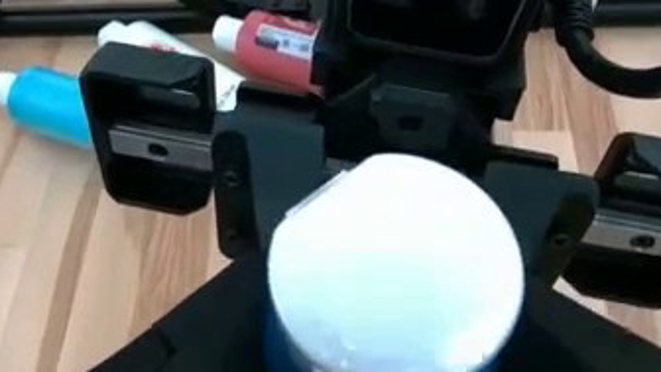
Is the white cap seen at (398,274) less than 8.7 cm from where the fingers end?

Yes

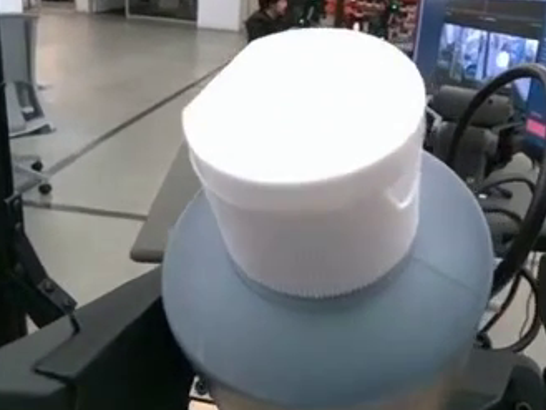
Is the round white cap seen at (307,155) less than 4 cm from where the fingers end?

No

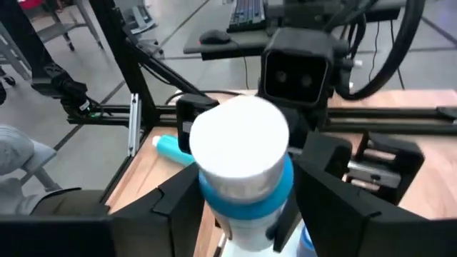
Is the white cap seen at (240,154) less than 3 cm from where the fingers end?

No

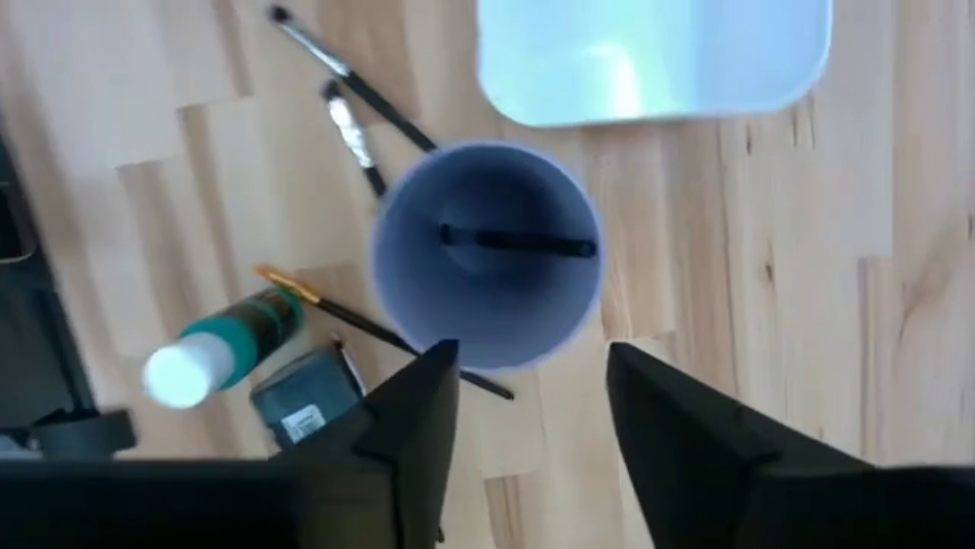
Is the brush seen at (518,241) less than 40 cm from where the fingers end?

Yes

